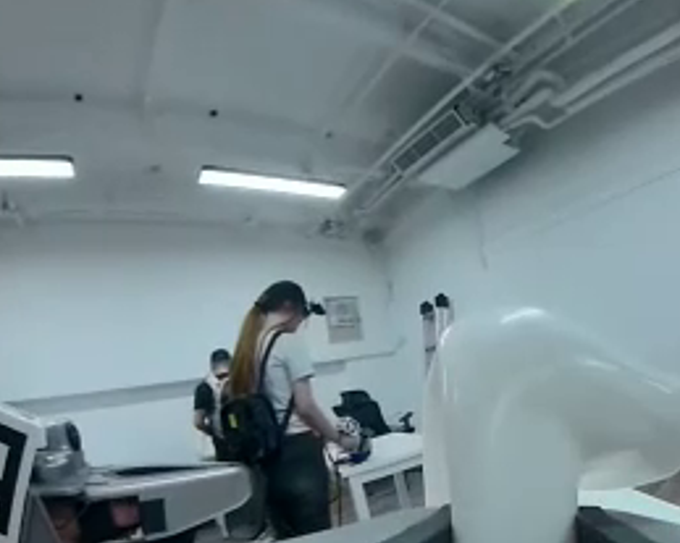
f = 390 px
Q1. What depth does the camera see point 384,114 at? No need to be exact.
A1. The depth is 3.5 metres.

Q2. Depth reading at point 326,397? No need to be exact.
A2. Approximately 4.4 metres.

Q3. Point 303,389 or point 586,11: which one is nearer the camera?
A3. Point 303,389, by the look of it.

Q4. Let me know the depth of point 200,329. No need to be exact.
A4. It's roughly 4.2 metres from the lens.

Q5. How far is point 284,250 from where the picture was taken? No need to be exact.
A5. 4.7 metres, roughly.

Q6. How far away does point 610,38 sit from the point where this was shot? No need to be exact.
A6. Somewhere near 2.2 metres.

